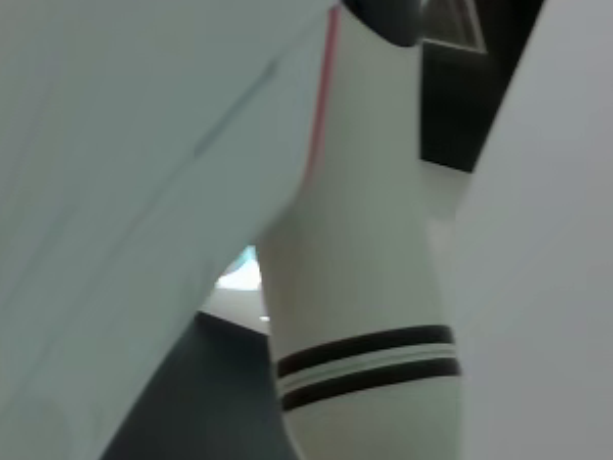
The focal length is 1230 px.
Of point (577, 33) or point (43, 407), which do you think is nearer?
point (43, 407)

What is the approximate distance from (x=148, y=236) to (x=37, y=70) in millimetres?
82

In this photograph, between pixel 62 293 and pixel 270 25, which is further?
pixel 270 25

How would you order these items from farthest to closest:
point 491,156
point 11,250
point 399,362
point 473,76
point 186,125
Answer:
point 473,76
point 491,156
point 399,362
point 186,125
point 11,250

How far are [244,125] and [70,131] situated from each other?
0.09m

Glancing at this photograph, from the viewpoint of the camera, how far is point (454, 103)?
105.97 inches

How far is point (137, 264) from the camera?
11.75 inches

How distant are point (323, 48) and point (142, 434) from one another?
2891mm

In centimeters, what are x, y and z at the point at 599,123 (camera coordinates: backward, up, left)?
(-80.6, 6.6, -18.3)

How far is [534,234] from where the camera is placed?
796mm

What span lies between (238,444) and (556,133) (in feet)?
8.29

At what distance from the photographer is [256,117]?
33.3 centimetres

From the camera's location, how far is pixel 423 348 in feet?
1.44

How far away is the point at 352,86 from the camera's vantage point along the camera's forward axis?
422mm

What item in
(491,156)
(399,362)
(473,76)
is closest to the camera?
(399,362)

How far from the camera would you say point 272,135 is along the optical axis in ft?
1.15

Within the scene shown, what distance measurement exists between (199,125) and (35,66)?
8.1 cm

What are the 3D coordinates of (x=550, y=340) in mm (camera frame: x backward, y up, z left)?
(-775, -68, -150)

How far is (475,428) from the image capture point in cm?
77.1

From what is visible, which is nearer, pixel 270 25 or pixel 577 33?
pixel 270 25

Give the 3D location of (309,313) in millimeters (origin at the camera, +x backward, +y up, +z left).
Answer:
(-435, -29, -1)

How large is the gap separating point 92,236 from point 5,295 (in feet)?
0.10

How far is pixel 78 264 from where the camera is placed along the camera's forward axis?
26.9 cm
